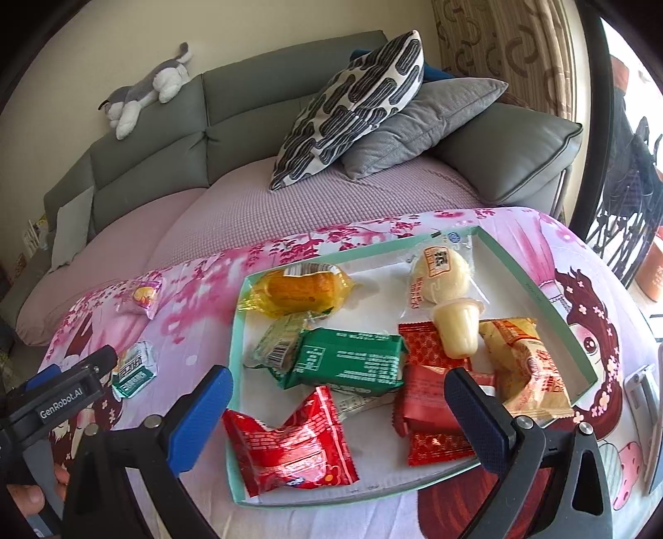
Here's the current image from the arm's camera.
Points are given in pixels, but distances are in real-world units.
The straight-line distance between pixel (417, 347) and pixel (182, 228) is 53.5 cm.
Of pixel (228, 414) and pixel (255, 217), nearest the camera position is pixel (228, 414).
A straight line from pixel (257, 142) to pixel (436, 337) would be 86.9 cm long.
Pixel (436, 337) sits 19.6 cm from the camera.
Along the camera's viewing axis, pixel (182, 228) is 48.4 cm out.
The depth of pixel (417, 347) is 19.3 cm.
